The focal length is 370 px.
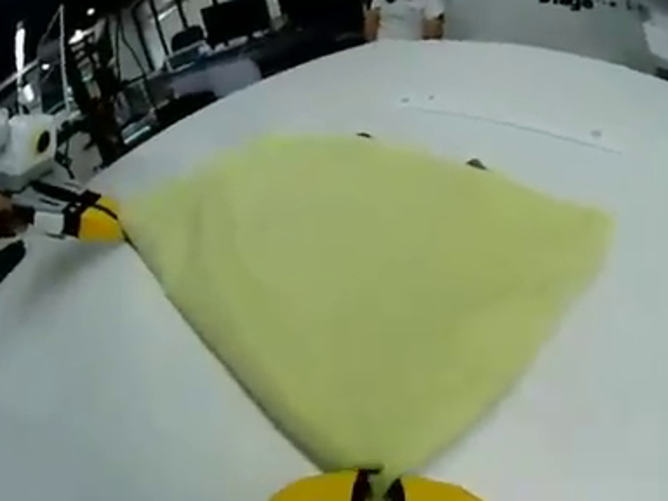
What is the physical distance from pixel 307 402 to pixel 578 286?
144 mm

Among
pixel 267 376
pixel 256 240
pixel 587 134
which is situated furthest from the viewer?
pixel 587 134

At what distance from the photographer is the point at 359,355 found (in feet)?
0.494

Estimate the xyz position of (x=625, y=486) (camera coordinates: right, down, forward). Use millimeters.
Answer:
(104, 81, 80)

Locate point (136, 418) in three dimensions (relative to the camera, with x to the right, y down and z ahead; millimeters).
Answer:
(-104, 81, 155)

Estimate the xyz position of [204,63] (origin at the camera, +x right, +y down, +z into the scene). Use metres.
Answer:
(-0.904, -1.307, 2.193)

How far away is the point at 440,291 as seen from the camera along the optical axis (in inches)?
6.51

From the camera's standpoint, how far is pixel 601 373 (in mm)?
119

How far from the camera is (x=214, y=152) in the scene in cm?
43.3

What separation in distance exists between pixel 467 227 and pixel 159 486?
20.7 cm

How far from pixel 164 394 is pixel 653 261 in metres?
0.283

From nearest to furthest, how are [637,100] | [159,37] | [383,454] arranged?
[383,454] < [637,100] < [159,37]

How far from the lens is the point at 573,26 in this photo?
164.1cm

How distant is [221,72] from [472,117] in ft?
7.288

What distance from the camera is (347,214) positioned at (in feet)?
0.768

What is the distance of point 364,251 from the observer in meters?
0.203

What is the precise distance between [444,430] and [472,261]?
0.091 m

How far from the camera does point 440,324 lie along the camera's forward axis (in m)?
0.150

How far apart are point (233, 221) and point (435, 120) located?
0.232 m

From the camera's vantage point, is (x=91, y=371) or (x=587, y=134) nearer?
(x=91, y=371)

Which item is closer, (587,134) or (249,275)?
(249,275)

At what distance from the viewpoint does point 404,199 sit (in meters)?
0.234
